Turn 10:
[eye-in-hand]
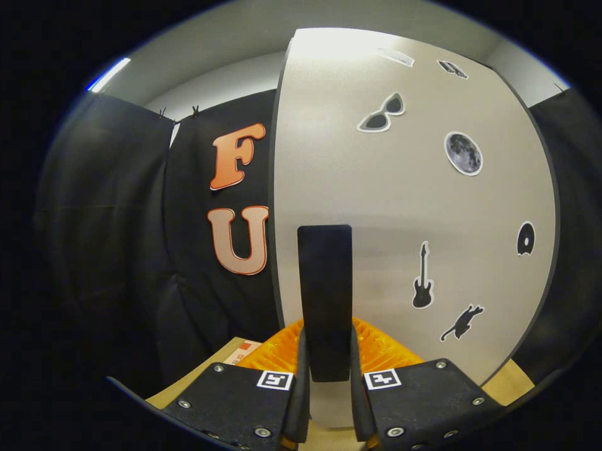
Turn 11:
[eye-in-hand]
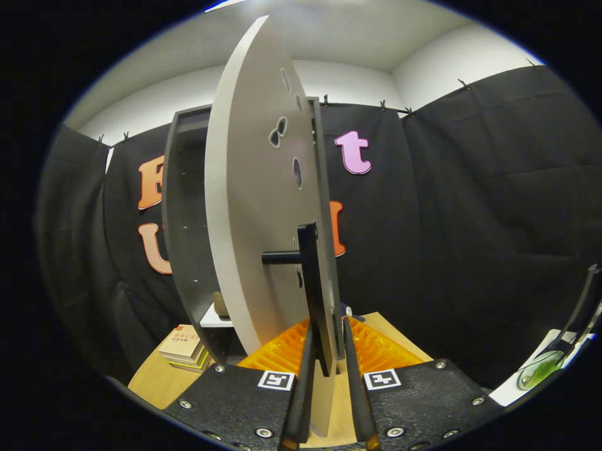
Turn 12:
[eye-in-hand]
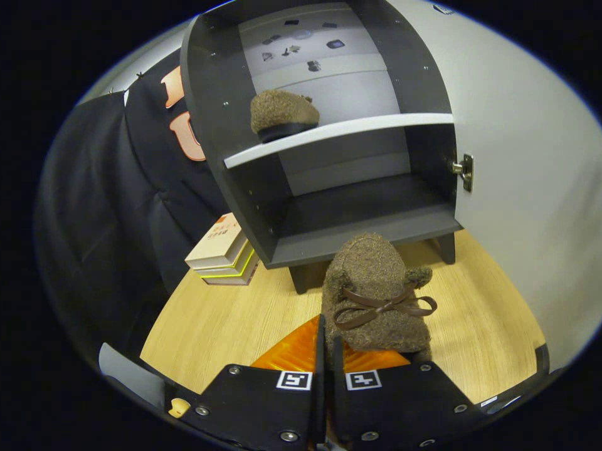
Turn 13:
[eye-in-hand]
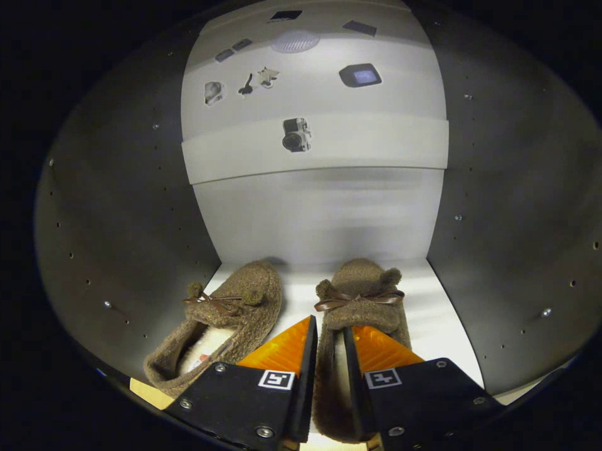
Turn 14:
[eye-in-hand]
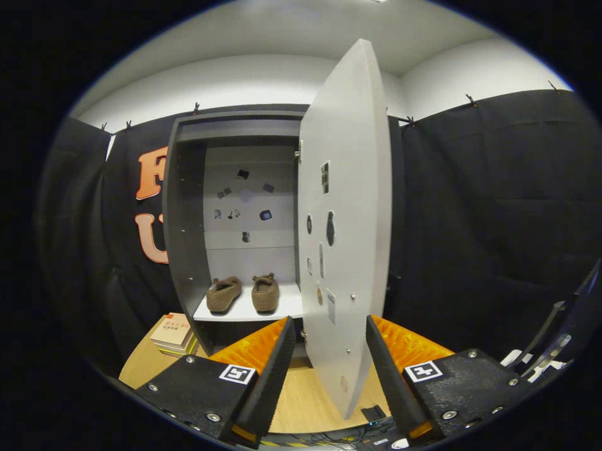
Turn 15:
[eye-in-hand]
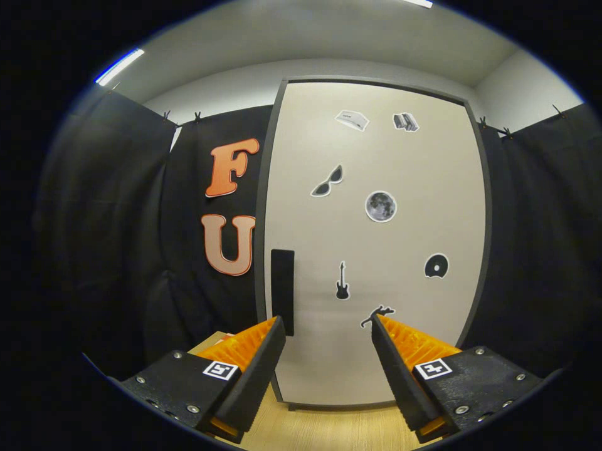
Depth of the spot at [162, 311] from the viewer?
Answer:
~30.3 inches.
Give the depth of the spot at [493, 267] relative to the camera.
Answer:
~24.9 inches.
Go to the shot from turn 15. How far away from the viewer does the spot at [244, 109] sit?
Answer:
~34.5 inches.
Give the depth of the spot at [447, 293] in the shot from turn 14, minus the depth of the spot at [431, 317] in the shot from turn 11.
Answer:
-5.3 inches.
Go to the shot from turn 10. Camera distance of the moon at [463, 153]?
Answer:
~5.2 inches.
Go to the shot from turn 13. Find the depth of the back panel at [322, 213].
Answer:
~9.7 inches.
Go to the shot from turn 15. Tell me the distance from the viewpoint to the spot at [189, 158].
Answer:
~35.8 inches.
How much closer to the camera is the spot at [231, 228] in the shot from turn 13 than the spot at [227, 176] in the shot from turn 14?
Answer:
17.0 inches.
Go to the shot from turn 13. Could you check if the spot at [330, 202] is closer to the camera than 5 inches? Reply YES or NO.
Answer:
NO.
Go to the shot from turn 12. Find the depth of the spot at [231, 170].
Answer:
~11.0 inches.
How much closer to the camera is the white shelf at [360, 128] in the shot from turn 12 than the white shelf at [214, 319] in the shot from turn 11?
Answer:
7.8 inches.
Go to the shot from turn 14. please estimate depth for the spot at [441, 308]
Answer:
~29.6 inches.
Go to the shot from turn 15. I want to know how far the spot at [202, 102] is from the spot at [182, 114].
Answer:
~6.1 inches.
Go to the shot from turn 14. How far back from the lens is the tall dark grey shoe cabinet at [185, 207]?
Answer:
~20.9 inches.
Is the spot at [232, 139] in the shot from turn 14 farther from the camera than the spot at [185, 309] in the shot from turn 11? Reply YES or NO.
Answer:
YES.
